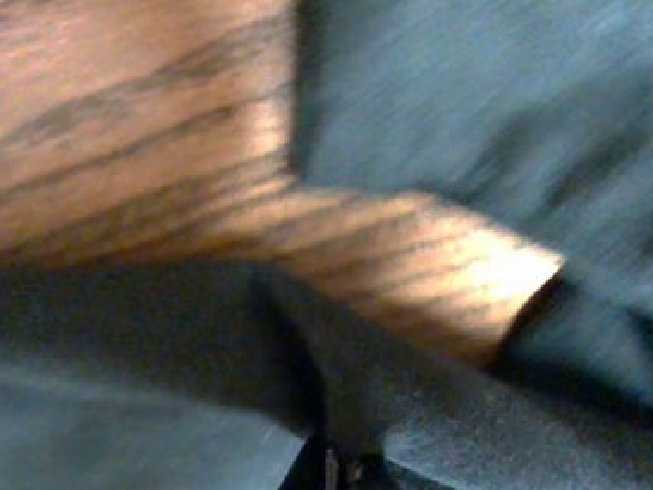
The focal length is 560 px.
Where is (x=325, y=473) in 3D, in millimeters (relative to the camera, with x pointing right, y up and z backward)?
(0, -32, -76)

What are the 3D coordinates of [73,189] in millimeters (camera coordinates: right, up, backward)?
(-40, 9, -91)

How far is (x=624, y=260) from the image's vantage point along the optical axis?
0.349 ft

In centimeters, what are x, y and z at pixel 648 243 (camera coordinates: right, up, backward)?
(6.2, 0.0, -10.4)

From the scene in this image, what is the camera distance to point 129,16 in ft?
0.251

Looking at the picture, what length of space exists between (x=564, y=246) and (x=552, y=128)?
25mm

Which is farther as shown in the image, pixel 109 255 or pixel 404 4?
pixel 109 255

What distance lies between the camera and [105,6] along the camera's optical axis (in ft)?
0.248

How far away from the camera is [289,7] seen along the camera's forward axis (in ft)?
0.255

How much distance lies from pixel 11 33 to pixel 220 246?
0.144ft

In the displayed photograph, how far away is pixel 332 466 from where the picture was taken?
80 millimetres

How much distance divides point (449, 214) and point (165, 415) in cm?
6.5

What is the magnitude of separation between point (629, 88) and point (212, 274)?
7.8cm

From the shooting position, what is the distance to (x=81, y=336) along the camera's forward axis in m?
0.100

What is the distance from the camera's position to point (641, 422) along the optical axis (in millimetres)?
122

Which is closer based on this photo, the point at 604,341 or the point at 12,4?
the point at 12,4

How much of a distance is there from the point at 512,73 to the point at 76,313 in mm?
84

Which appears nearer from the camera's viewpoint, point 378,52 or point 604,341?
point 378,52

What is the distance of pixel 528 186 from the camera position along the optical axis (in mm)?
99

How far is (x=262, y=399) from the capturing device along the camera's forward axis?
10.4cm
